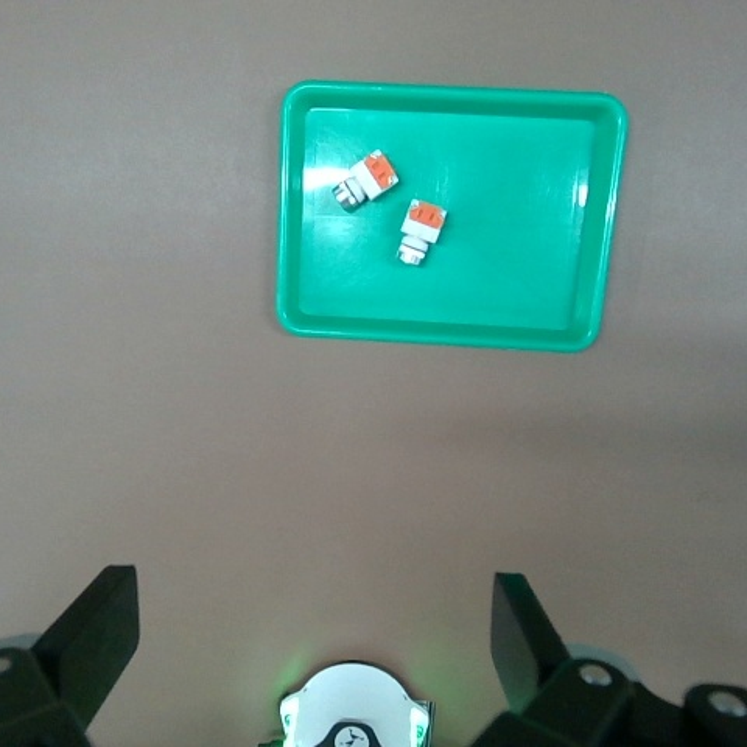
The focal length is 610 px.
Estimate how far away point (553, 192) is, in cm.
61.9
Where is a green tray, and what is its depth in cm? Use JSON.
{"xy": [452, 327], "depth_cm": 65.2}
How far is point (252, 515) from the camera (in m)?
0.721
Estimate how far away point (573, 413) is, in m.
0.672
